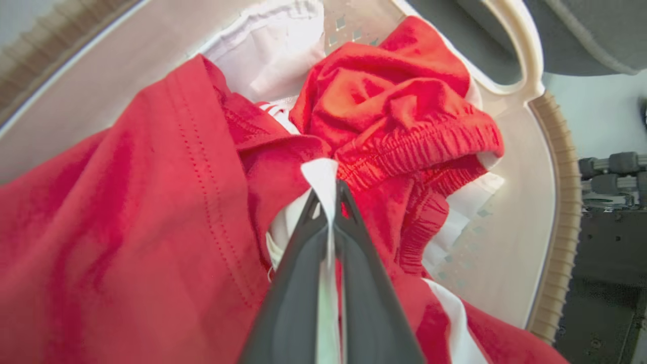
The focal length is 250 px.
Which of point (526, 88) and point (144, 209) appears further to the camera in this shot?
point (526, 88)

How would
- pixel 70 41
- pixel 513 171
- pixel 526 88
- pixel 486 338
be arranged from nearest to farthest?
1. pixel 70 41
2. pixel 486 338
3. pixel 526 88
4. pixel 513 171

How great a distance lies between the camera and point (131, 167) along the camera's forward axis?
0.093 meters

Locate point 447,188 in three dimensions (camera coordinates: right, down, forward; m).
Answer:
(0.076, 0.009, 0.149)

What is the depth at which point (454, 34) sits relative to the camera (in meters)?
0.324

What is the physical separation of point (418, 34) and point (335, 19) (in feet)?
0.174

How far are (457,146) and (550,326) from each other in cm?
10.1

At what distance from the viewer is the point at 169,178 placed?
0.091 metres

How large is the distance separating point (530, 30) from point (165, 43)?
0.174m

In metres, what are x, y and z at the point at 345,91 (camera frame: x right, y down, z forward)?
(0.012, -0.044, 0.129)

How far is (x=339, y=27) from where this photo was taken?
0.154 metres

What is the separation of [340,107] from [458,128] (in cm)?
5.7

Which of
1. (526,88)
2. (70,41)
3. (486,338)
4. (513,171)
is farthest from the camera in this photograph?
(513,171)

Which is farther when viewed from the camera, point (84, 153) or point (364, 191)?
point (364, 191)

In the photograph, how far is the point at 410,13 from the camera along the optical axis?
13.6cm

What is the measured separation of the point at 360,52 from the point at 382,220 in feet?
0.294

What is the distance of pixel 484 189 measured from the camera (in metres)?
0.174

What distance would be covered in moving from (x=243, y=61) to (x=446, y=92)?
12.0 centimetres

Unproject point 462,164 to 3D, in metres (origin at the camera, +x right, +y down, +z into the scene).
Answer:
(0.083, -0.006, 0.146)

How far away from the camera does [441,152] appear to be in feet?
0.377

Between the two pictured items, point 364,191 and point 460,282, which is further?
point 460,282

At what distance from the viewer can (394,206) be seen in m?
0.129

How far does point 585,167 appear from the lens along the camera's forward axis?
25.5cm
